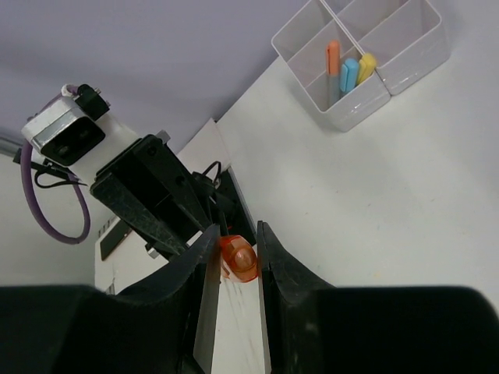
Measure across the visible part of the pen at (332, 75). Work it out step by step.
True size ~ 9.2 cm
Endpoints: (332, 40), (332, 104)
Apparent size = 104 - 40 = 64 px
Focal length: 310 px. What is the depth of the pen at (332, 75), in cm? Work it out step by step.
Distance = focal length * true size / apparent size = 310 * 9.2 / 64 = 44.6 cm
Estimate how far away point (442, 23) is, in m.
0.386
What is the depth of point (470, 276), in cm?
33.7
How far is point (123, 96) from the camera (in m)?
0.693
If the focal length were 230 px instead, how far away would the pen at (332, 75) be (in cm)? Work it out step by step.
Distance = focal length * true size / apparent size = 230 * 9.2 / 64 = 33.1 cm
